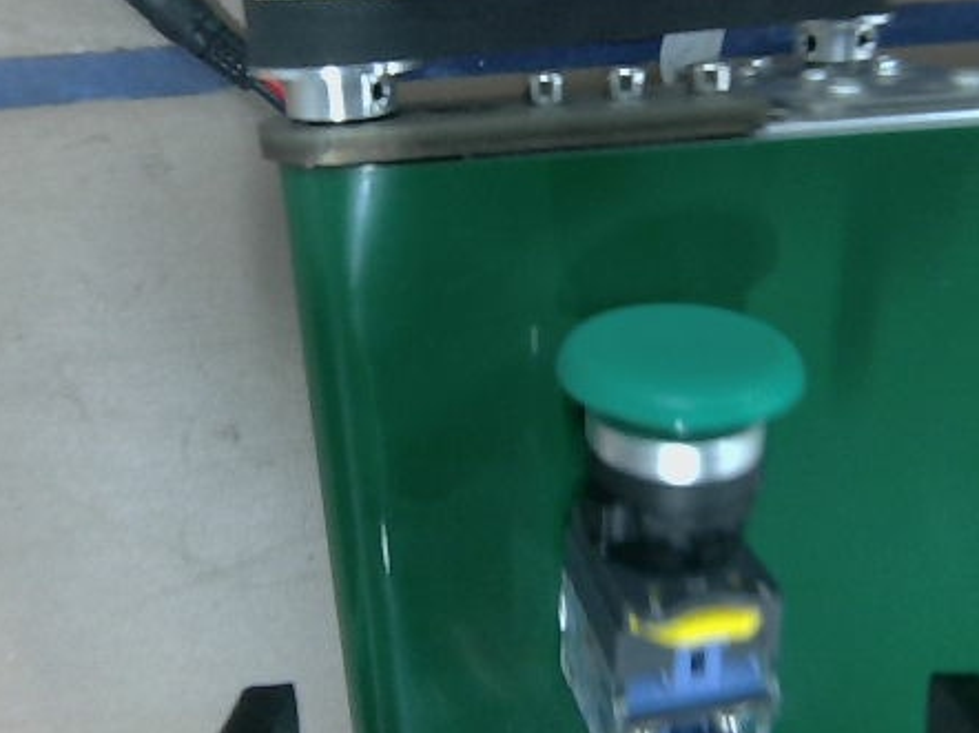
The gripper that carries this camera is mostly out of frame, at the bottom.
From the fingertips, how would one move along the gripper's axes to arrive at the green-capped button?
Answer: 0.6 inches right; 2.0 inches up; 0.5 inches forward.
